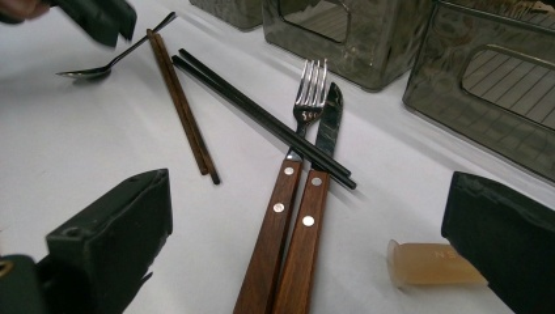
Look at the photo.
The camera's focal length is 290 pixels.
The spoon @ (88, 72) from the knife @ (331, 118), distance, in meters? Roughly is fine.
about 0.24 m
How far does the spoon @ (88, 72) lie from the point of view of this shot, in meters? Roughly is fine.
about 0.28 m
I'd like the distance from the camera to the fork @ (312, 84). In meters, please. Roughly is fine.
about 0.25 m
I'd like the distance from the camera to the knife @ (331, 118). In meters, please. Roughly is fine.
about 0.21 m
For this image, determine the depth of the spot at pixel (369, 297). In meters, please. Roughly is fine.
about 0.13 m
How far from the fork @ (312, 84) is the spot at pixel (461, 177), in meters? Roughly is fine.
about 0.18 m
Which lies at the greater depth: the spot at pixel (461, 177) or the spot at pixel (244, 113)?
the spot at pixel (244, 113)
